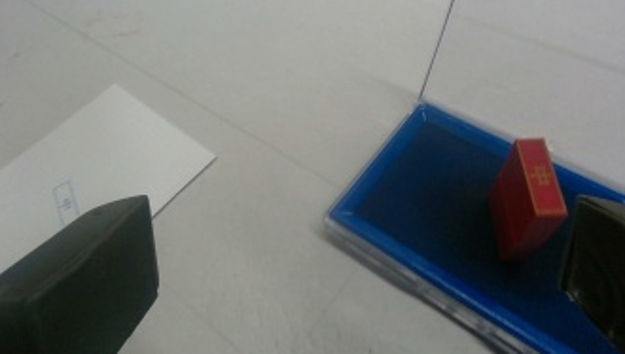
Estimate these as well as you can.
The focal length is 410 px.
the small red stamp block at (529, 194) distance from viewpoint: 14.0 cm
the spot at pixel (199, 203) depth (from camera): 22.2 cm
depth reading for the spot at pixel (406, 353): 17.0 cm
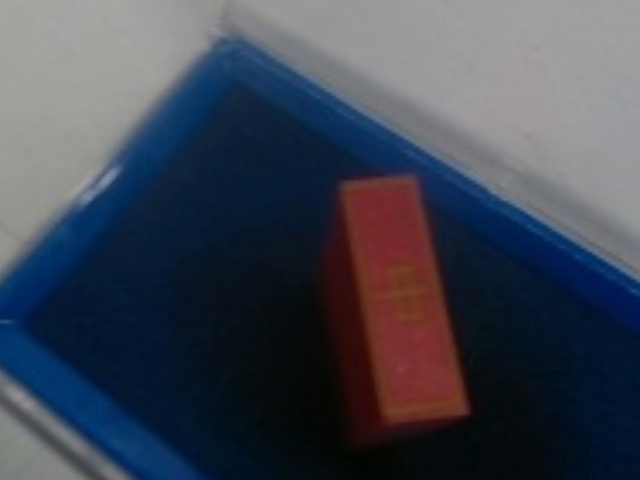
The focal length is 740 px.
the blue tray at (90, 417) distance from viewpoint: 12.7 cm
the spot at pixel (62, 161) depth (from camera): 16.1 cm
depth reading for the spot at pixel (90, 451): 13.9 cm
